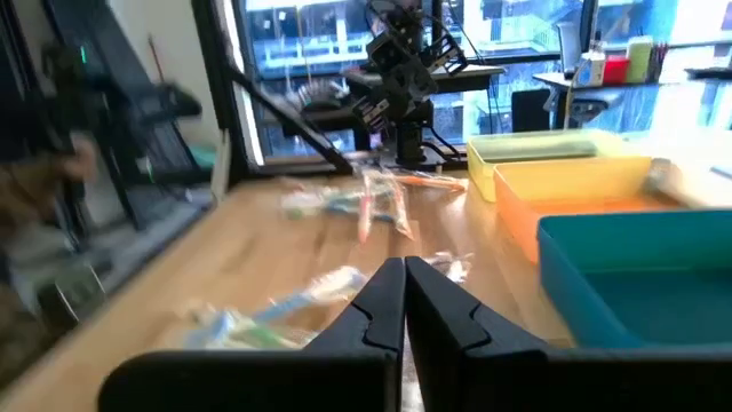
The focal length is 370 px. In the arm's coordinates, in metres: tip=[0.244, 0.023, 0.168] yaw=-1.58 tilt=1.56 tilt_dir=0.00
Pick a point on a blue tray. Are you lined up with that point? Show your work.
Blue tray: pixel (636, 267)
Spot straight below the gripper: below the image
Error right in the image: about 0.249 m
Error up in the image: about 0.251 m
Image right, in the arm's axes = (cos(yaw), sin(yaw)) = (cos(-1.58), sin(-1.58)) = (-0.009, -1.000)
Image up, in the arm's axes = (-sin(yaw), cos(yaw)) = (1.000, -0.009)
Move = error right * image right + error up * image up = 0.249 * (-0.009, -1.000) + 0.251 * (1.000, -0.009) = (0.249, -0.251) m
Goal = tip + move = (0.244, 0.023) + (0.249, -0.251) = (0.493, -0.228) m
Distance to move = sqrt(0.249^2 + (-0.251)^2) = 0.354 m
Lined up (within 0.02 m)? 0.354 >= 0.02, so no
